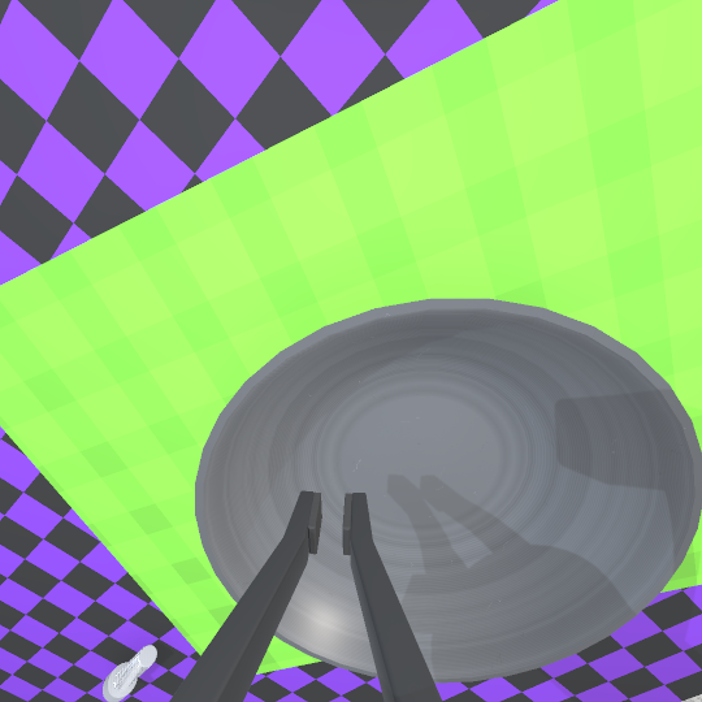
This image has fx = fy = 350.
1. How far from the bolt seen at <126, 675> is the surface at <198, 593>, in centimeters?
roughly 8.2 cm
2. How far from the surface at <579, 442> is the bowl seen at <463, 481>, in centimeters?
roughly 5.4 cm
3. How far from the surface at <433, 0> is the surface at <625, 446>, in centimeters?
roughly 16.8 cm
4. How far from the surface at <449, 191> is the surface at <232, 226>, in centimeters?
roughly 8.4 cm
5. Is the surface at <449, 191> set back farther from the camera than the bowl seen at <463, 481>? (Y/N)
N
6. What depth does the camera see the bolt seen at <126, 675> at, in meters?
0.227 m.
